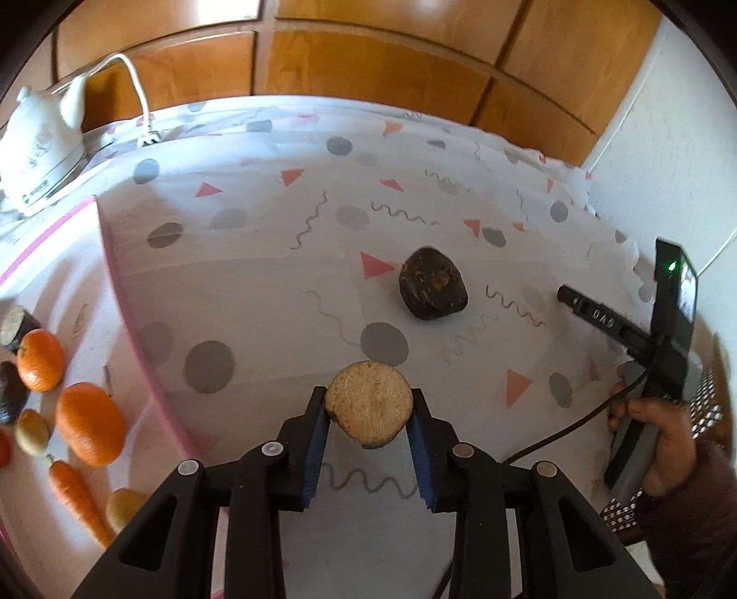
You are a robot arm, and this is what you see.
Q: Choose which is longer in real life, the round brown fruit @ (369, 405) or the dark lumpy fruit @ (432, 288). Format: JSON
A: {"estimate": "dark lumpy fruit"}
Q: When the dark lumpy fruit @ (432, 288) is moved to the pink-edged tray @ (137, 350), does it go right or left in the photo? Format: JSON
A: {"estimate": "left"}
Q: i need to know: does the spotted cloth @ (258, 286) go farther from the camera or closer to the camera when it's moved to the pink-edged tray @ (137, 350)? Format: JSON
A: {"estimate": "closer"}
